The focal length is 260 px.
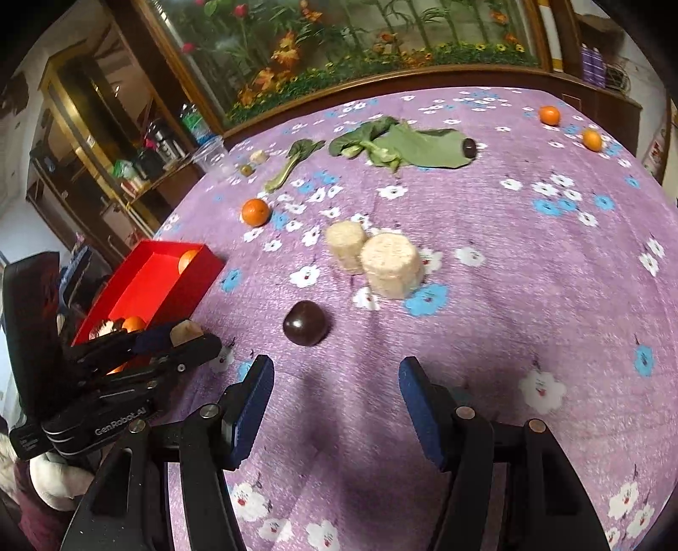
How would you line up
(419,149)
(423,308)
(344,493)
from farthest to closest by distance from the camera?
(419,149) → (423,308) → (344,493)

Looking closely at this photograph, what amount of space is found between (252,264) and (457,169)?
0.225 metres

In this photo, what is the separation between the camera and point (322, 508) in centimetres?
9.8

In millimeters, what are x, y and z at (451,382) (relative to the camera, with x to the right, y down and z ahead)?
(59, 46, 118)

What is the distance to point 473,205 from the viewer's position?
18.4 centimetres

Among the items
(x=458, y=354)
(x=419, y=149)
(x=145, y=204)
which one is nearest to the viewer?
(x=458, y=354)

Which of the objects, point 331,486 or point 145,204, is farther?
point 145,204

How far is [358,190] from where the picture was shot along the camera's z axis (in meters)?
0.246

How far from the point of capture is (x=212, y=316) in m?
0.217

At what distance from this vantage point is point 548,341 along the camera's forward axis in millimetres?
106

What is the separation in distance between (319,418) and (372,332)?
0.058 meters

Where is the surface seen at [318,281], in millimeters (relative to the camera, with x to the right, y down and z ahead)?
(-13, -8, 192)

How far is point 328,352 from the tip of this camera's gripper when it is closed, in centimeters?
2.5

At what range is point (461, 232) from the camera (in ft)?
0.560

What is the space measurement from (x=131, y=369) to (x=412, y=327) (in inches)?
6.67

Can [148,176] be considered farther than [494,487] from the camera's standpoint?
Yes

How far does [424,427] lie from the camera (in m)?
0.078

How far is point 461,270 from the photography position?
0.153 meters

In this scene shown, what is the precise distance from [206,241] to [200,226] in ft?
0.222

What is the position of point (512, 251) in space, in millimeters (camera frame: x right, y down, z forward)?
(122, -28, 147)

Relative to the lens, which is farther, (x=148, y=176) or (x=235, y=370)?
(x=148, y=176)

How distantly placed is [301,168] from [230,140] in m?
1.251

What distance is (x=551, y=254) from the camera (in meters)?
0.132

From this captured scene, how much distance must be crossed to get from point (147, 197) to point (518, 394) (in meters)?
2.390

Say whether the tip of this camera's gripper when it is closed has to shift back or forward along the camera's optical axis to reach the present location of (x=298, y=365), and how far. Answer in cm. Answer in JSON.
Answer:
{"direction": "forward", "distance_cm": 2.6}

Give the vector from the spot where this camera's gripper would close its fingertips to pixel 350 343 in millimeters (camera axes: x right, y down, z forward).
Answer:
(8, -6, 23)

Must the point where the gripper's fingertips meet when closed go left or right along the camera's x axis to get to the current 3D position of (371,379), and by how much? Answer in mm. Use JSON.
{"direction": "right", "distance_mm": 19}
